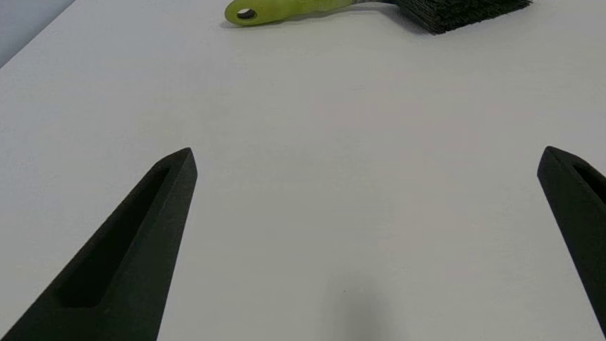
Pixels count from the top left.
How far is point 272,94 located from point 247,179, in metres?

0.092 meters

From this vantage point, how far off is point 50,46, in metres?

0.411 meters

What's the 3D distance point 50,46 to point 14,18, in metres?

0.032 meters

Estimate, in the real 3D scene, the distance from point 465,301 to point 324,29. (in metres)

0.294 meters

